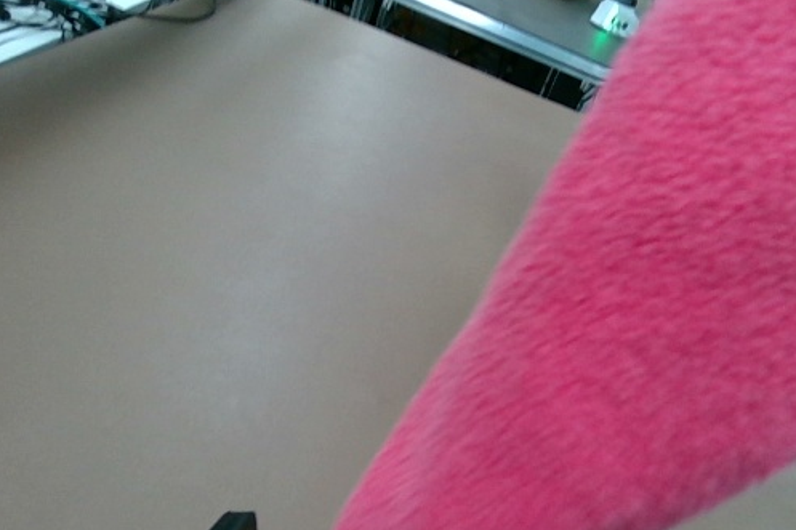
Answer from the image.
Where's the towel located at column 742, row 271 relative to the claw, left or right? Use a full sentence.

Relative to the gripper, the towel located at column 742, row 271 is on the right.

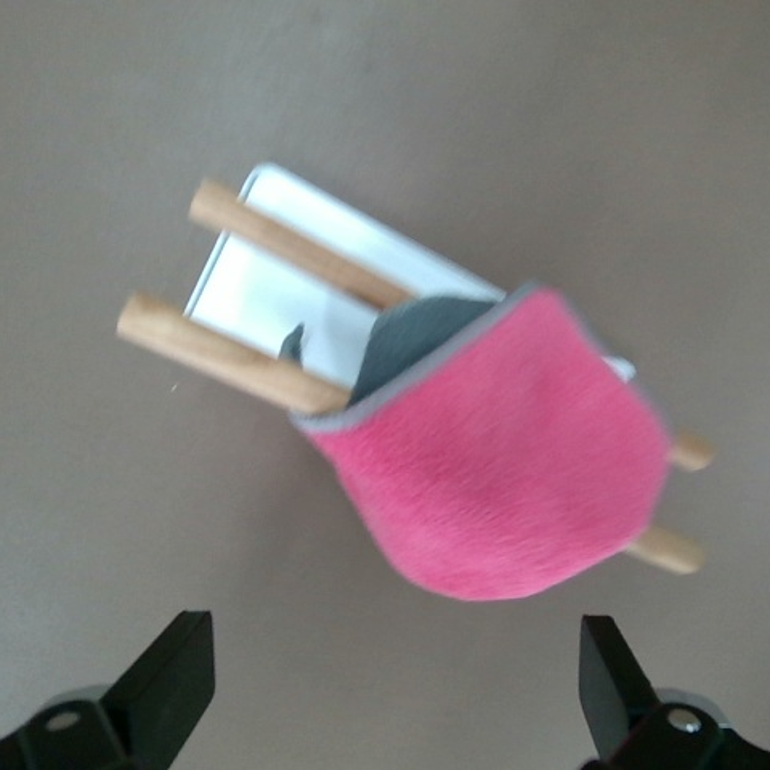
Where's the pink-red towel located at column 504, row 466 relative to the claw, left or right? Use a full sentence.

Relative to the gripper, the pink-red towel located at column 504, row 466 is on the right.

